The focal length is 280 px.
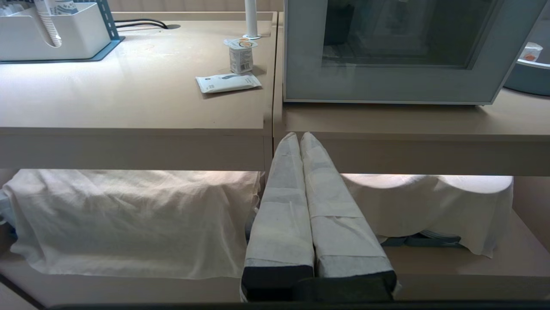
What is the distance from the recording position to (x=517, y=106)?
1.732 ft

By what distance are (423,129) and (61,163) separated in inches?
25.83

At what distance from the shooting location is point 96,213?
2.610 feet

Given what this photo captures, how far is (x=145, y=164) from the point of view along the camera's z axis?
0.52 m

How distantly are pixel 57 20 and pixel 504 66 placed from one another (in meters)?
0.91

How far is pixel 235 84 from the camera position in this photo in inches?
22.63

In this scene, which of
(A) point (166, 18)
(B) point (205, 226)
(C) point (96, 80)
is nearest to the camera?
(C) point (96, 80)

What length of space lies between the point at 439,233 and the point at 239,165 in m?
0.65

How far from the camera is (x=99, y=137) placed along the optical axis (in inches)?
18.99

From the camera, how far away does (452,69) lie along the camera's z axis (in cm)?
46.7

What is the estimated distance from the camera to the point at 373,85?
19.41 inches

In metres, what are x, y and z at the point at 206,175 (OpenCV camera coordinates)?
(-0.190, 0.043, 0.778)

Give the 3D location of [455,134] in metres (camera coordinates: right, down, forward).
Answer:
(0.299, -0.043, 0.464)

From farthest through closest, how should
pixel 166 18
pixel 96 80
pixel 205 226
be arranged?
pixel 166 18 → pixel 205 226 → pixel 96 80

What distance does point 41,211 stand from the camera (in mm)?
800

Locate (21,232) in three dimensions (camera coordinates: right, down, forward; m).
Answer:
(-0.743, 0.210, 0.819)

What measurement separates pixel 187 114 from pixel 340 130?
0.27 m

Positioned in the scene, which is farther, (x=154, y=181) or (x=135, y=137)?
(x=154, y=181)

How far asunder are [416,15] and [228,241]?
2.172 feet

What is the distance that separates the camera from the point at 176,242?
2.614 feet

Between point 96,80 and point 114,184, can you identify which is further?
point 114,184

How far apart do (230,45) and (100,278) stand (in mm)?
759
